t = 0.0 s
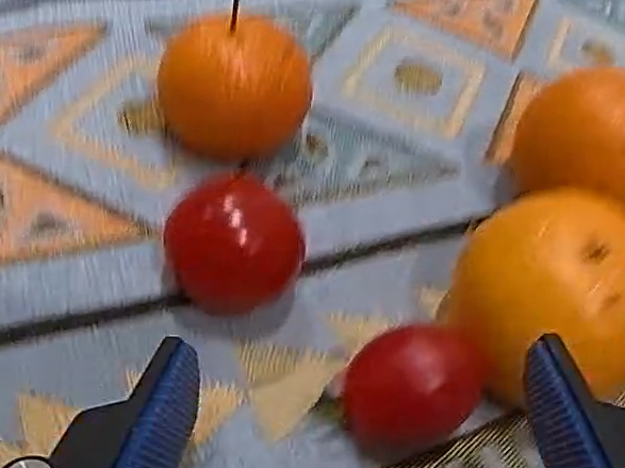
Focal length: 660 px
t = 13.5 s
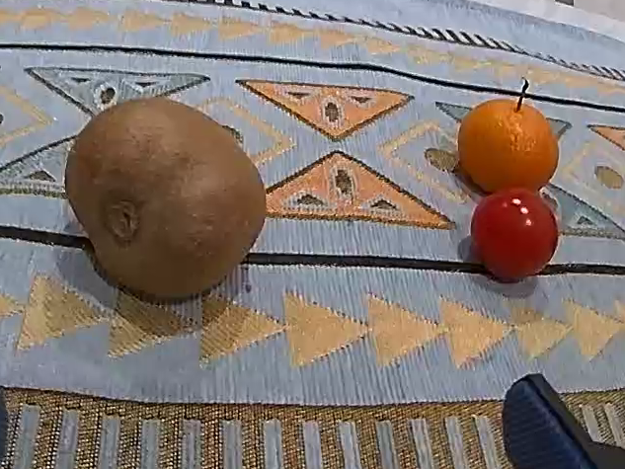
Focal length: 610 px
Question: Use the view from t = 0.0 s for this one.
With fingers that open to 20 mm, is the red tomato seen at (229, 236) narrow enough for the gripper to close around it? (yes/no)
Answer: No

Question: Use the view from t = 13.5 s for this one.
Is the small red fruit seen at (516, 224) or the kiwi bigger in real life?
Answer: The kiwi

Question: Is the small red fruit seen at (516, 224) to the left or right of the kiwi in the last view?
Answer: Right

